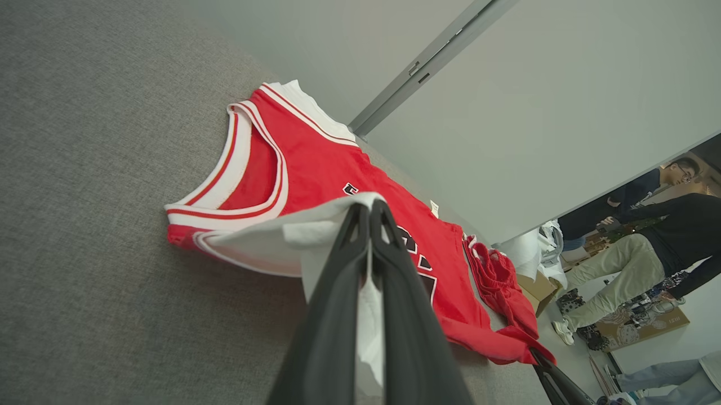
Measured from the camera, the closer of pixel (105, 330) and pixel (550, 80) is pixel (105, 330).
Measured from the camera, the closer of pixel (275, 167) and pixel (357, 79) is pixel (275, 167).
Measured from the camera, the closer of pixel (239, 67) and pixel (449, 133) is pixel (239, 67).
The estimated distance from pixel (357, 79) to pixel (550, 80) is 52 centimetres.
